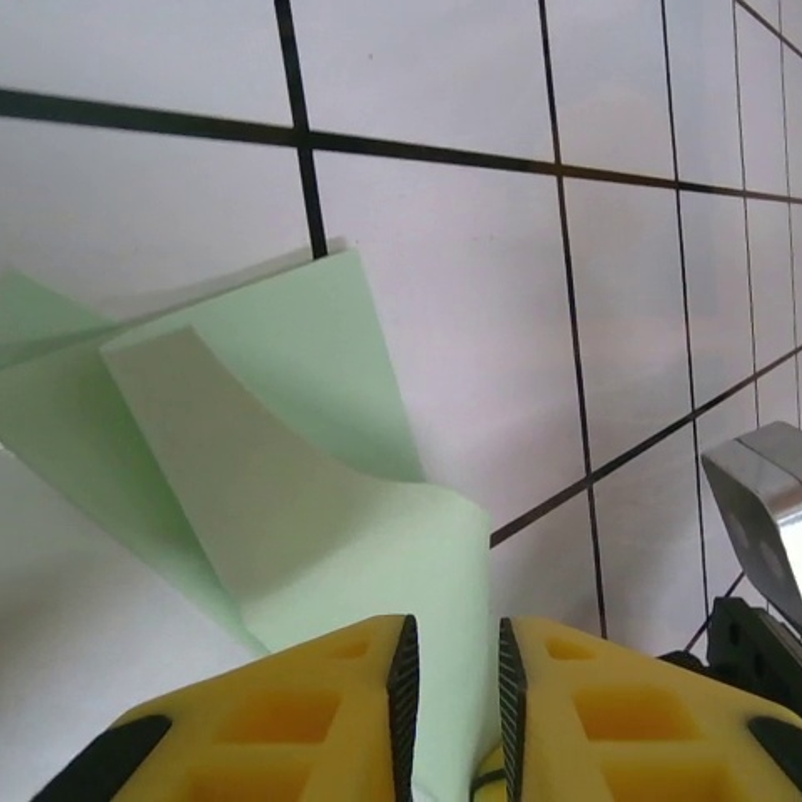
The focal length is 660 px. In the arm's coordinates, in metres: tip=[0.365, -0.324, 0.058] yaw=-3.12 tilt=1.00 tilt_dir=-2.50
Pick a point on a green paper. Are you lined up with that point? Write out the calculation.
Green paper: at (316, 543)
Spot straight below the gripper: (261, 595)
Offset right in the image ≈ 0.013 m
Offset up in the image ≈ 0.008 m
Image right, in the arm's axes = (cos(yaw), sin(yaw)) = (cos(-3.12), sin(-3.12)) = (-1.000, -0.022)
Image up, in the arm's axes = (-sin(yaw), cos(yaw)) = (0.022, -1.000)
Move = offset right · image right + offset up · image up = 0.013 · (-1.000, -0.022) + 0.008 · (0.022, -1.000) = (-0.013, -0.008) m
Target = tip + move = (0.365, -0.324) + (-0.013, -0.008) = (0.352, -0.332) m
Distance to move = √((-0.013)² + (-0.008)²) = 0.015 m
Lined up (within 0.02 m)? 0.015 < 0.02, so yes
